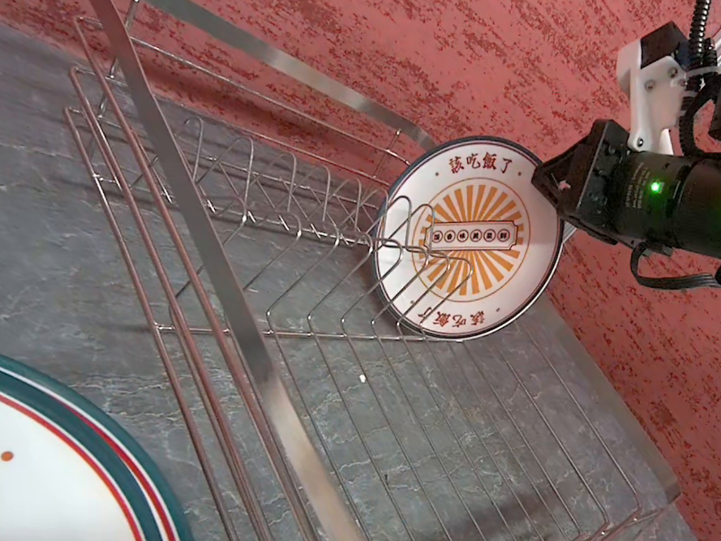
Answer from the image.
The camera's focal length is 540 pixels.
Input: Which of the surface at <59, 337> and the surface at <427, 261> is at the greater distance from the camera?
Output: The surface at <427, 261>
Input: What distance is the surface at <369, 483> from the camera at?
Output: 35 cm
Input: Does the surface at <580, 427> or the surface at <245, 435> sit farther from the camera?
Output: The surface at <580, 427>
